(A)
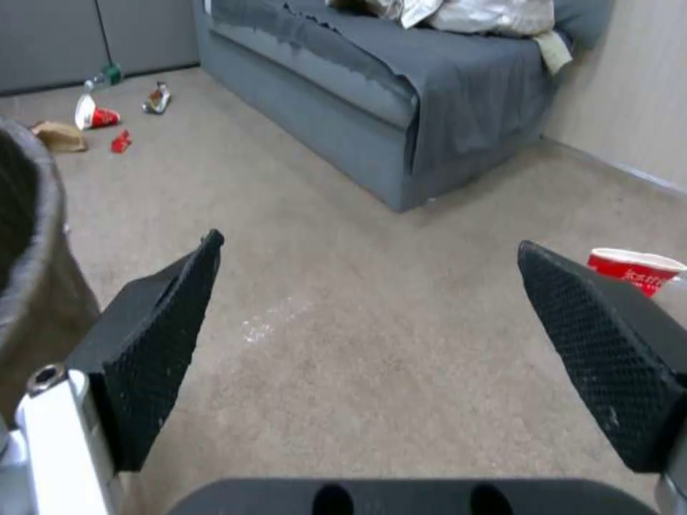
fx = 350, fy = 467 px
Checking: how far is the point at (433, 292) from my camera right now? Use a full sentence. The camera is separated from the point at (433, 292) by 27.2 inches.
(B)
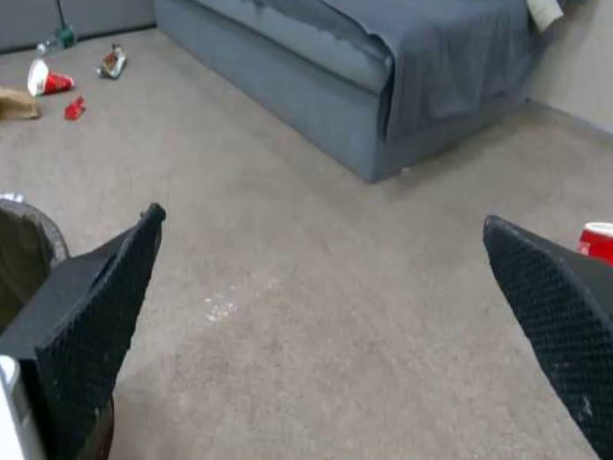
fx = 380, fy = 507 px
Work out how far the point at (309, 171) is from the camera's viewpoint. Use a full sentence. The estimated depth of the point at (309, 171) from the camera is 36.1 inches.
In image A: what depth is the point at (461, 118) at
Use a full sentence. The camera is separated from the point at (461, 118) by 31.1 inches.
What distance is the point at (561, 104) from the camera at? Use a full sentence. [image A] The point at (561, 104) lies at roughly 46.3 inches from the camera.
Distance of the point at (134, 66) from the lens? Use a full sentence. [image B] The point at (134, 66) is at a depth of 55.1 inches.
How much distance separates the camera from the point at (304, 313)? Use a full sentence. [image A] The z-distance from the camera to the point at (304, 313) is 25.2 inches.
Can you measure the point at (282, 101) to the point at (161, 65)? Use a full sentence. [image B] The 3D distance between the point at (282, 101) and the point at (161, 65) comes to 24.4 inches.
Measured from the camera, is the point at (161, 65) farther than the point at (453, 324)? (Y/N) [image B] Y
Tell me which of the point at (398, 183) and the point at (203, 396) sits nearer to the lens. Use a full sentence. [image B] Out of the point at (398, 183) and the point at (203, 396), closest to the camera is the point at (203, 396).
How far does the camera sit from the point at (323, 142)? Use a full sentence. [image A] The point at (323, 142) has a depth from the camera of 40.9 inches.
